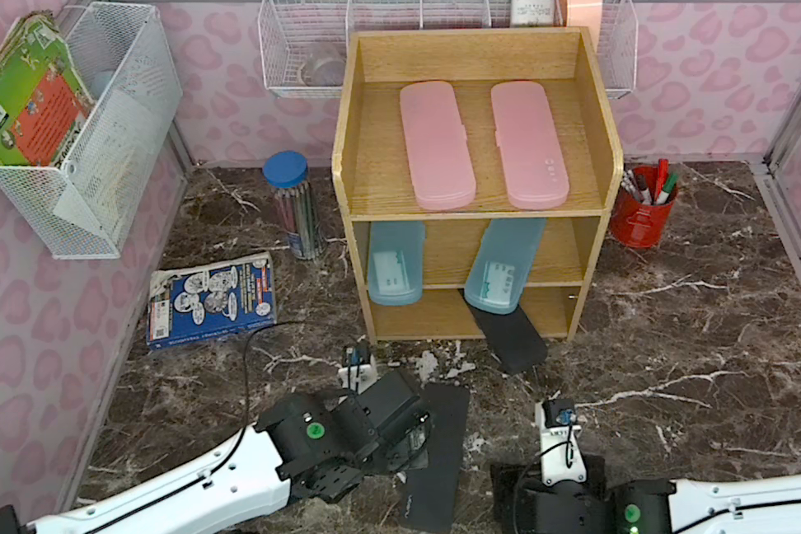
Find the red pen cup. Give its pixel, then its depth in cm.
(641, 205), 103.3 cm
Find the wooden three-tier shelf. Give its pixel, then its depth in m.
(478, 173), 0.777 m
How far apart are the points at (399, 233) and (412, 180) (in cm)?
16.3
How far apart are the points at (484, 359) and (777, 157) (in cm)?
75.1
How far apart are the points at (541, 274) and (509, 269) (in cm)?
4.7
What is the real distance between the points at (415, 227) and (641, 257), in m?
0.432
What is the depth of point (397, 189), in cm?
76.2
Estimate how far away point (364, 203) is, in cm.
74.8
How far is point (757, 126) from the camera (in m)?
1.222
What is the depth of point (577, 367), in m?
0.956
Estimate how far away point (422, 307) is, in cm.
100.0
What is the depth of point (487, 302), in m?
0.815
